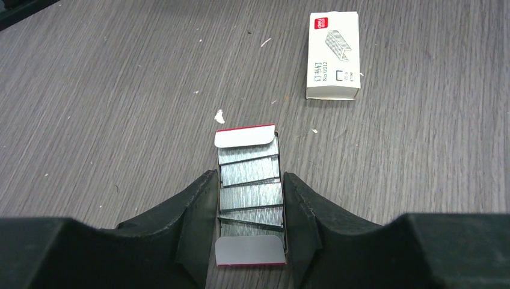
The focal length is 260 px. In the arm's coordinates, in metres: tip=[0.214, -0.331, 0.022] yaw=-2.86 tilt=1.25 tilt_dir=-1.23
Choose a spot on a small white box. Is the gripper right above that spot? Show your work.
Small white box: pixel (334, 81)
Going straight down, the gripper lands at: (250, 177)
Error right in the image ≈ 0.051 m
Error up in the image ≈ 0.051 m
Image right, in the arm's axes = (cos(yaw), sin(yaw)) = (cos(-2.86), sin(-2.86)) = (-0.961, -0.278)
Image up, in the arm's axes = (-sin(yaw), cos(yaw)) = (0.278, -0.961)
Move = error right × image right + error up × image up = 0.051 × (-0.961, -0.278) + 0.051 × (0.278, -0.961) = (-0.035, -0.063) m
Target = tip + move = (0.214, -0.331) + (-0.035, -0.063) = (0.179, -0.394) m
Distance to move = √((-0.035)² + (-0.063)²) = 0.072 m
Lined up (within 0.02 m)? 0.072 ≥ 0.02, so no
